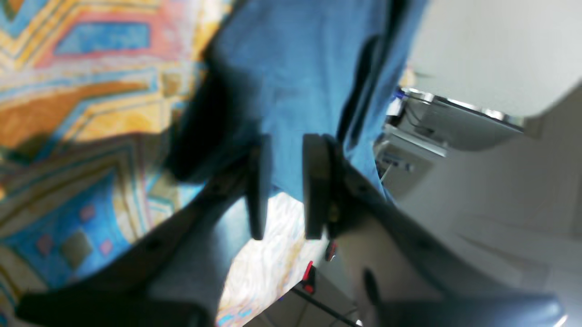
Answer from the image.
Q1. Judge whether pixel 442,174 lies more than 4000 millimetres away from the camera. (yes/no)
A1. no

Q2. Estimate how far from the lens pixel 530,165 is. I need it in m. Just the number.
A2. 2.108

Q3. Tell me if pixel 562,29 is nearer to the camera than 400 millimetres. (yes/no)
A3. no

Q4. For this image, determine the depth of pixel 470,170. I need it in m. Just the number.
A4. 2.167

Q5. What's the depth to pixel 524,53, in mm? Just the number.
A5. 644

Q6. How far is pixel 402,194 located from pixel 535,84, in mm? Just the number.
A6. 1621

